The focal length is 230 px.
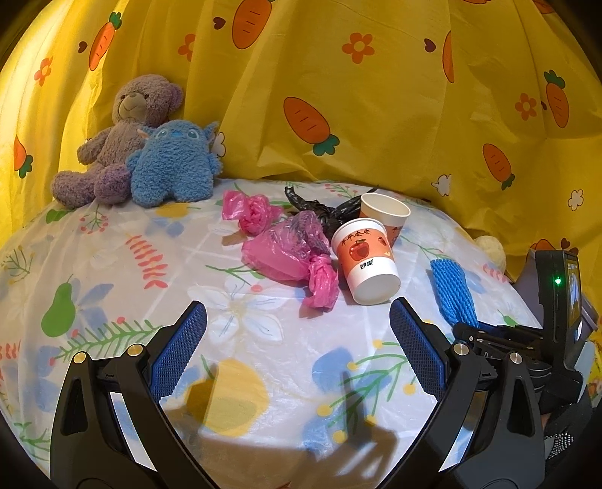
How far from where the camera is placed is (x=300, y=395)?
0.143 metres

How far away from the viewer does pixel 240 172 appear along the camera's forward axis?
0.462 meters

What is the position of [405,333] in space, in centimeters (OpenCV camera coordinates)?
(4.9, 4.3, 9.1)

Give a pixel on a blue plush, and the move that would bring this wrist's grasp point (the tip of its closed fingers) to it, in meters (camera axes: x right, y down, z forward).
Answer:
[173,166], offset (-0.226, -0.169, 0.228)

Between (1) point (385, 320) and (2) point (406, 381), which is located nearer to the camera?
(2) point (406, 381)

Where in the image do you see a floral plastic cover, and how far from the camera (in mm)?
(113, 301), 178 mm

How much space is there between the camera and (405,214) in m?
0.287

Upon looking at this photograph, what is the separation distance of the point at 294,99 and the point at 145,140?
339 mm

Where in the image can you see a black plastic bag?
(319,209)

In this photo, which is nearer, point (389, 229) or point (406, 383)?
point (406, 383)

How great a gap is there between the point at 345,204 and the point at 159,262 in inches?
10.89

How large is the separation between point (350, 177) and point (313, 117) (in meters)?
0.170

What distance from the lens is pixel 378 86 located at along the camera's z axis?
38.0 cm

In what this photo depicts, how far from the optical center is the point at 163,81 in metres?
0.388

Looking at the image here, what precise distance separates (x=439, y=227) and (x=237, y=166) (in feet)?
1.440

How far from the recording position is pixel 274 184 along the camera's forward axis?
476 mm

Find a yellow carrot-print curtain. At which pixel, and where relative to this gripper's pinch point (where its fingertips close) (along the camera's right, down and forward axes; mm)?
(376,94), offset (165, -341, 262)

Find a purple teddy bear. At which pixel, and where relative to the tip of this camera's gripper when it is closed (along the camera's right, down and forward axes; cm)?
(113,139), offset (-43.8, -27.2, 24.1)

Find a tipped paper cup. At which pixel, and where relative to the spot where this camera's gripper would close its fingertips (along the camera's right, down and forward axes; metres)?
(366, 263), offset (0.068, -0.011, 0.088)

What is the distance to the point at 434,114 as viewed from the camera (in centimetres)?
35.0

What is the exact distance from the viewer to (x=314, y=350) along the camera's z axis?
182 millimetres

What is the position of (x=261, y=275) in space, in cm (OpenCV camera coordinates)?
(-4.1, 4.1, 25.8)

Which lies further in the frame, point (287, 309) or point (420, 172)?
point (420, 172)
